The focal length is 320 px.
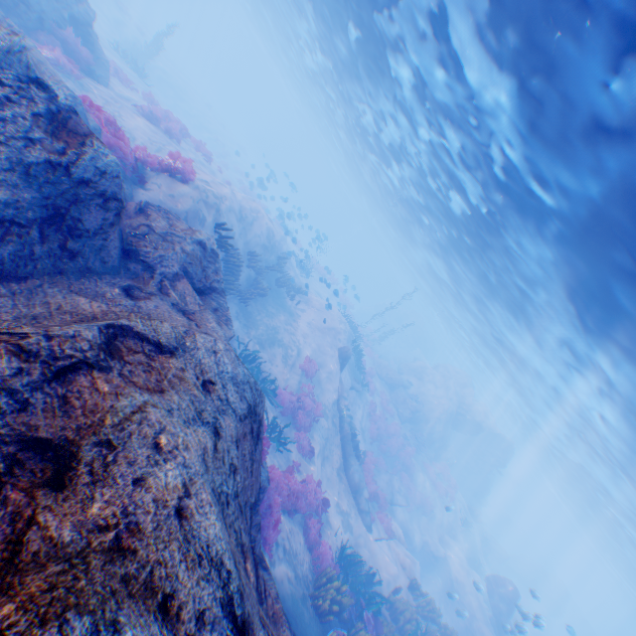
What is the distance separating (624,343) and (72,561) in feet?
51.4

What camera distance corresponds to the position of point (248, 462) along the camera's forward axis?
13.3 ft

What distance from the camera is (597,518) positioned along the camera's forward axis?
33.4m

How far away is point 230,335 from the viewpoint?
6770 mm

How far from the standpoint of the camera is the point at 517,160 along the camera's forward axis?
10844 millimetres

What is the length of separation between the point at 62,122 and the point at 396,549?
20105 mm

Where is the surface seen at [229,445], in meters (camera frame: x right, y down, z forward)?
(-0.96, 1.38, 3.44)

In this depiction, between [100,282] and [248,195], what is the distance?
103 feet

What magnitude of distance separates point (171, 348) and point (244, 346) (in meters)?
10.4

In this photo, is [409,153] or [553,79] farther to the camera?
[409,153]

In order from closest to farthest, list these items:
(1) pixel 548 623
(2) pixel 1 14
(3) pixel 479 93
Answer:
(2) pixel 1 14 → (3) pixel 479 93 → (1) pixel 548 623

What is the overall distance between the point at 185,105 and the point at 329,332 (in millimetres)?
34912

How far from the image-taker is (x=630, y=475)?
18.2 m

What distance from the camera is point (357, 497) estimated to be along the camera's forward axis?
621 inches

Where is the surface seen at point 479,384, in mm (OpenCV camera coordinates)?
(30199, 12358, 59469)

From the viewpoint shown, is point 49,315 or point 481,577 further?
point 481,577

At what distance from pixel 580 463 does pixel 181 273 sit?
114ft

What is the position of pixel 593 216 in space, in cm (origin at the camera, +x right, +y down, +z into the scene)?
(795, -294, 917)

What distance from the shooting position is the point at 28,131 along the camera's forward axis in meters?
4.27

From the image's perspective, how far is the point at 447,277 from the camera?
3119cm

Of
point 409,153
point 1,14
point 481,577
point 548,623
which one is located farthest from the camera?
point 548,623

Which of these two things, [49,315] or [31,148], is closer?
[49,315]

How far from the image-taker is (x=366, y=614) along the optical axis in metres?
9.87
